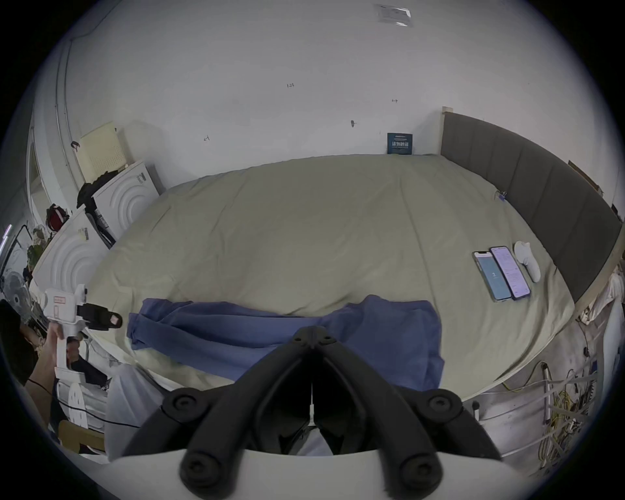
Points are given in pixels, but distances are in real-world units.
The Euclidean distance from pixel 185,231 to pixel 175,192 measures 66.5 cm.
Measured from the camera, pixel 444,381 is 19.3 cm away.
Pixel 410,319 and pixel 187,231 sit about 71.6 cm from each other.
